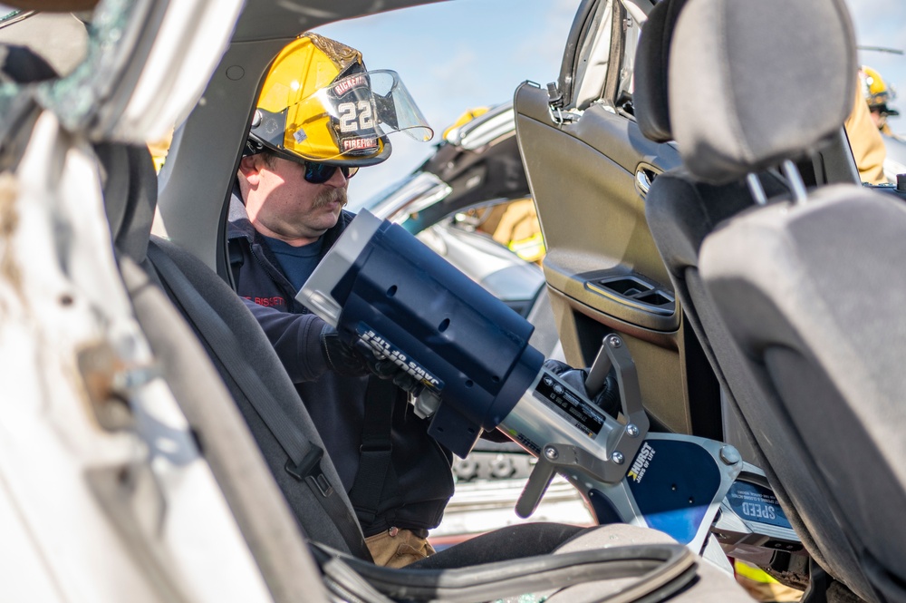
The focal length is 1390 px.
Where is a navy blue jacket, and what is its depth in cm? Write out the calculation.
Pixel: (336, 388)
Opposite edges: (230, 203), (434, 527)
Size in the image = √((434 − 230)² + (527 − 203)²) = 383 px
True size ≈ 69.5 cm
Distance = focal length × true size ÷ size in the image = 1390 × 69.5 ÷ 383 = 252.2 cm
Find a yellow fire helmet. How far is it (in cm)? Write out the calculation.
Pixel: (332, 106)
Opposite edges: (259, 99), (424, 119)
Size in the image = √((424 − 259)² + (119 − 99)²) = 166 px
True size ≈ 31.3 cm
Distance = focal length × true size ÷ size in the image = 1390 × 31.3 ÷ 166 = 262.1 cm
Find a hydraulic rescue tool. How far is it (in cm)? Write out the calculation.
Pixel: (533, 395)
Opposite edges: (322, 261), (794, 551)
Size in the image = √((794 − 322)² + (551 − 261)²) = 554 px
True size ≈ 84.7 cm
Distance = focal length × true size ÷ size in the image = 1390 × 84.7 ÷ 554 = 212.5 cm
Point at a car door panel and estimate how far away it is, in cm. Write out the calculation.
Pixel: (612, 254)
Opposite edges: (528, 82), (680, 431)
Size in the image = √((680 − 528)² + (431 − 82)²) = 381 px
True size ≈ 79.7 cm
Distance = focal length × true size ÷ size in the image = 1390 × 79.7 ÷ 381 = 290.8 cm
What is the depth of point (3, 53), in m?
1.600
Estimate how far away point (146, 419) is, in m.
1.492
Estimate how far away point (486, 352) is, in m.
2.097
